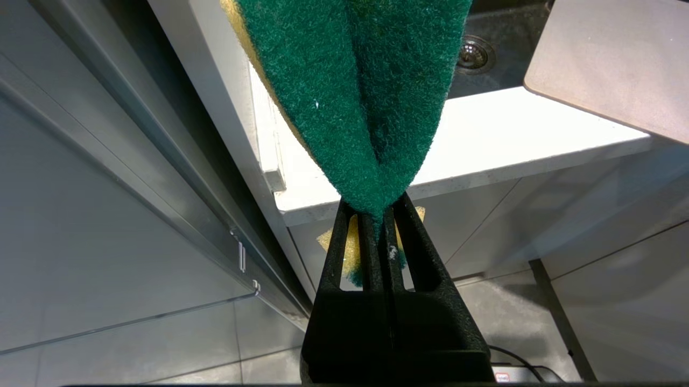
In the real scene, the spot at pixel (528, 281) and the spot at pixel (634, 260) are separated by 0.448 meters, point to point.
The picture puts the spot at pixel (634, 260) at a depth of 0.750 meters.
The segment joining the spot at pixel (531, 314) and the spot at pixel (449, 116) has a length of 0.985 meters.
